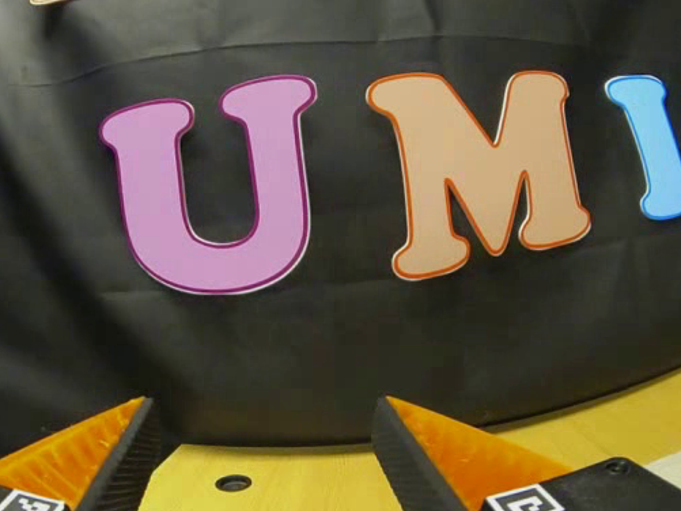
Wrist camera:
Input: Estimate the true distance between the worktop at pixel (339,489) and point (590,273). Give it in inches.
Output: 19.3 in
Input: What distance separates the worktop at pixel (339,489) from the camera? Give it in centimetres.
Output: 51.5 cm
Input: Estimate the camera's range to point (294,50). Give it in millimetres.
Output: 525 mm
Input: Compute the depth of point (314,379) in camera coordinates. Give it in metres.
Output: 0.574 m
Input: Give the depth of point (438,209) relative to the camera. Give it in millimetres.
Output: 540 mm
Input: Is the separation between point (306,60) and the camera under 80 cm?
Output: Yes
